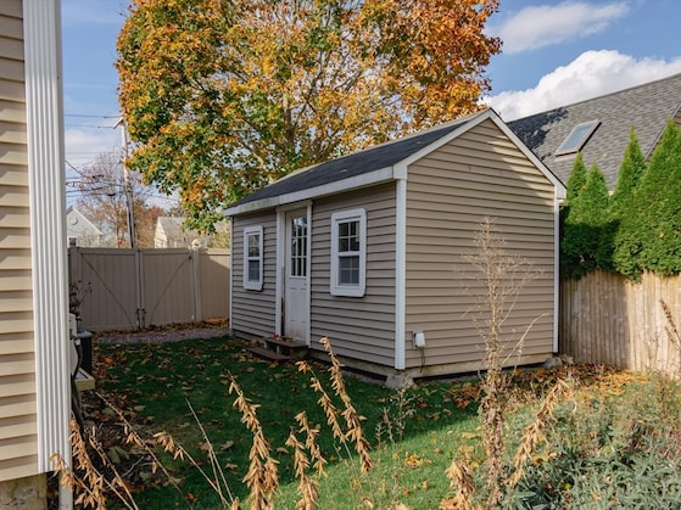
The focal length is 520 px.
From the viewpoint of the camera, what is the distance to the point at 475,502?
2.80 m

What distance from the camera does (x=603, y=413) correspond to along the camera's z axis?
349 cm

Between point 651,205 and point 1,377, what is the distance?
8004mm

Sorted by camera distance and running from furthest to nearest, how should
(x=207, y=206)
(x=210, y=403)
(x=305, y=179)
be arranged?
1. (x=207, y=206)
2. (x=305, y=179)
3. (x=210, y=403)

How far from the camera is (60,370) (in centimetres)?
327

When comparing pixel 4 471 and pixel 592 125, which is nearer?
pixel 4 471

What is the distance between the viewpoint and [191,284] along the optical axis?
14.1 meters

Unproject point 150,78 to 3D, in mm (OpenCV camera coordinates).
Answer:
(-4889, -4545, 13370)

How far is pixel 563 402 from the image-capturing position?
3.77m

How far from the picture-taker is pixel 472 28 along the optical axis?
14.4m

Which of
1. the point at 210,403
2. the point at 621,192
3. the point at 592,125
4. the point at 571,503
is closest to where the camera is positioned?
the point at 571,503

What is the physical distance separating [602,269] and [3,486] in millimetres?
8089

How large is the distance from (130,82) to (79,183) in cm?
1812

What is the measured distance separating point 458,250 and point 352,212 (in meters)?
1.65

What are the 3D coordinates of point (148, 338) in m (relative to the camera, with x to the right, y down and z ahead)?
(-4.19, 1.83, 11.30)

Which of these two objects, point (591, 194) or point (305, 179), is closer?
point (591, 194)

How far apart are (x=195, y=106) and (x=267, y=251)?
19.1 feet

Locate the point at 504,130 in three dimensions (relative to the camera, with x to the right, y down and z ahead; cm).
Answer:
(250, -189, 779)

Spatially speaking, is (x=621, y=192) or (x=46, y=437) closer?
(x=46, y=437)

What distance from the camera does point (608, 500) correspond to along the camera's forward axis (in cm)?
273

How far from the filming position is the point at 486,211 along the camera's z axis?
7.77 meters

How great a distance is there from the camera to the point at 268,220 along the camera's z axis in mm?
10253

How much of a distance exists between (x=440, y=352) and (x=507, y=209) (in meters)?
2.50
